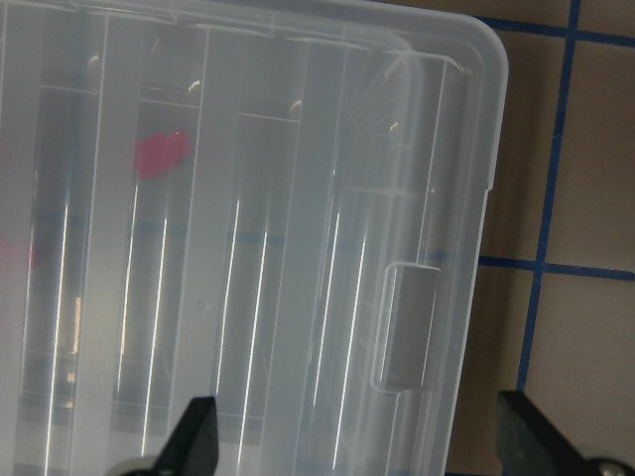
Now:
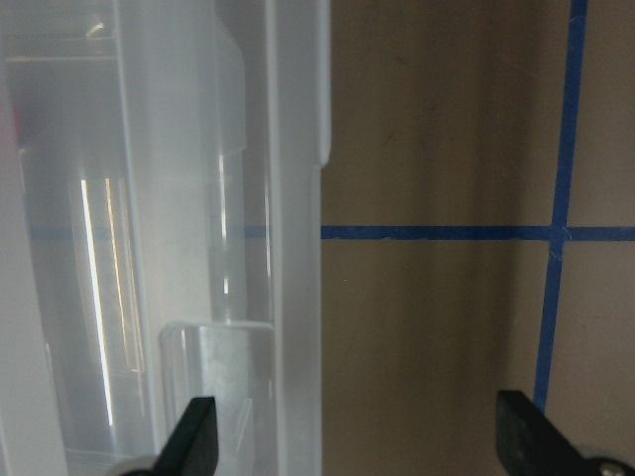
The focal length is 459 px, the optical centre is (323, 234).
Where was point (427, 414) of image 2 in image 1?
hidden
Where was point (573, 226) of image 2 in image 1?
[548, 262]
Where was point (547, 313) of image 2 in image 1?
[529, 320]
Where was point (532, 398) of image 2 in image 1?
[516, 381]
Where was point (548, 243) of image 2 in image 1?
[532, 272]
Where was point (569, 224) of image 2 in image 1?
[546, 261]
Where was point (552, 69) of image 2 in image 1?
[541, 164]
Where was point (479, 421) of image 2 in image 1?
[480, 398]
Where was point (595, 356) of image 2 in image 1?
[558, 353]
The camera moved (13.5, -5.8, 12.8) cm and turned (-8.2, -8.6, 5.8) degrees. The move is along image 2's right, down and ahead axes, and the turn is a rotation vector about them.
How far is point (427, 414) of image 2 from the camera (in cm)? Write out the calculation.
In image 1: hidden, so can't triangulate
Depth by eye ≈ 34.8 cm
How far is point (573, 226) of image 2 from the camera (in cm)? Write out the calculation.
In image 1: (548, 262)
Lens distortion: small
Without the rotation = (548, 262) rotated by (8.2, 8.6, -5.8) degrees = (641, 167)
Parallax in x = 641 - 573 = 68 px
Pixels from centre = 641 - 323 = 318 px
Depth = (focal length × move right - pixels from centre × move ahead) / parallax = (459 × 13.5 - 318 × 12.8) / 68 = (6196.5 - 4070.4) / 68 = 2126.1 / 68 = 31.3 cm
